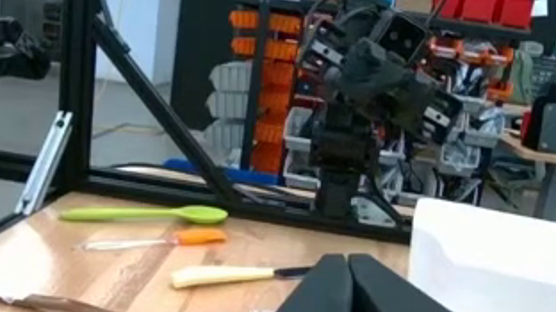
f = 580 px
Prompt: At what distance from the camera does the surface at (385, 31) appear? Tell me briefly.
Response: Close to 618mm.

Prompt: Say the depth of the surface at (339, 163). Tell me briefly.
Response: The depth is 766mm.

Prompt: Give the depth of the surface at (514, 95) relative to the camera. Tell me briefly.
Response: I'd say 2417mm.

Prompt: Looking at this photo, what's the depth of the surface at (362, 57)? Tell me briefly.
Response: It's roughly 566mm from the lens.

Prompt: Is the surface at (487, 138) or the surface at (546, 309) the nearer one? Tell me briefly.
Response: It looks like the surface at (546, 309) is nearer.

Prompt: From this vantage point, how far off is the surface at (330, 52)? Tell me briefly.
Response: About 585mm.

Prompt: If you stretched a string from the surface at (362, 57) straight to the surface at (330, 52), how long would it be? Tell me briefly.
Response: Just about 36mm.

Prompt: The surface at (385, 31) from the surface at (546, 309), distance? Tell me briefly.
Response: 322mm or so.

